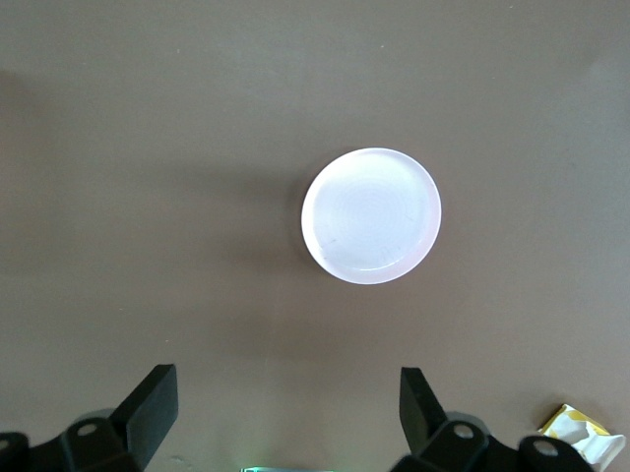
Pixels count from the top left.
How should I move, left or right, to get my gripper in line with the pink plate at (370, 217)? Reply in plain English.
The pink plate at (370, 217) lies to the gripper's right.
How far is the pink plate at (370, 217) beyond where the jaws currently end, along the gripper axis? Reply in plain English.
Looking down the gripper's axis, the fingertips are behind the pink plate at (370, 217) by 0.354 metres.
